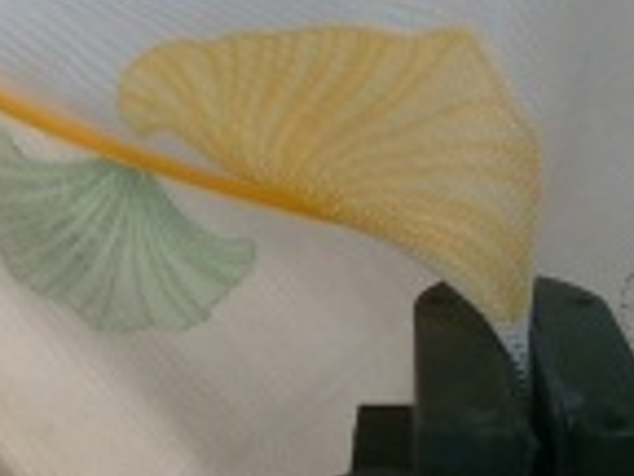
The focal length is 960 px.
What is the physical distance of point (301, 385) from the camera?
159 millimetres

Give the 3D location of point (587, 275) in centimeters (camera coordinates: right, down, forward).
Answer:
(4.5, 0.6, 15.7)

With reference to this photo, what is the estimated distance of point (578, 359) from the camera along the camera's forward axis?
87 mm

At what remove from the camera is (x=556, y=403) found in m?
0.080

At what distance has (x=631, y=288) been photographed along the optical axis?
0.154 meters

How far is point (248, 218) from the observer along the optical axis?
0.174 metres

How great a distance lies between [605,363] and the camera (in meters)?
0.086

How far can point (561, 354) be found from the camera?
8.8 cm

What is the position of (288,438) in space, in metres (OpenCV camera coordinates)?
(-0.004, 0.032, 0.154)

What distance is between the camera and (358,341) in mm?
161

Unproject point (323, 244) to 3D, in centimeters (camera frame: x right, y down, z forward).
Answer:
(0.2, 0.1, 16.9)

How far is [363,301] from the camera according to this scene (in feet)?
0.536
